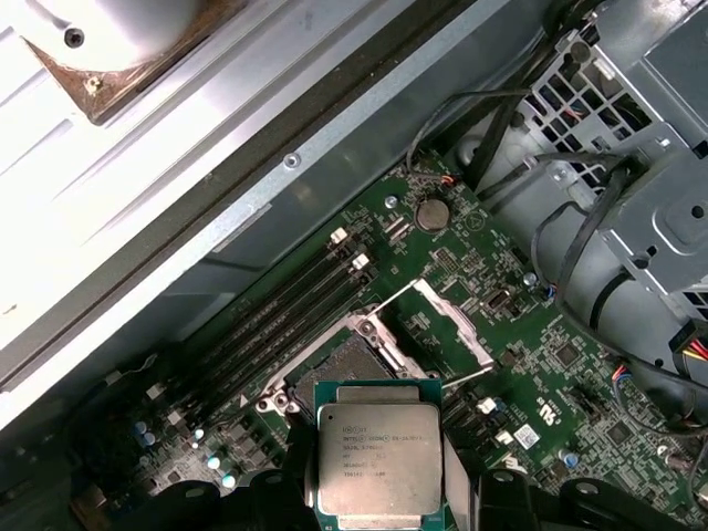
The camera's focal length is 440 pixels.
### The spot at (77,514) further away than the spot at (209,134)?
No

### camera to the spot at (695,263) distance pls
Measure in cm.
The camera is 19.5 centimetres from the spot at (695,263).

### What's the camera depth reading for the spot at (645,323), in cm?
Around 28.6 centimetres.

### How far apart, point to point, are the spot at (695,263) and the spot at (352,289), in cm?
Approximately 17.7 centimetres.

### The spot at (553,250) nearer to the lens than the spot at (47,430)?
No

### Kindly provide the distance between the spot at (553,250) and the spot at (209,134). Measure in cm.
24.7 centimetres or so.

### Not the pixel distance, the real one: how far is the spot at (47,430) from the spot at (645,323), in cm?
Best guess: 36.0 centimetres.

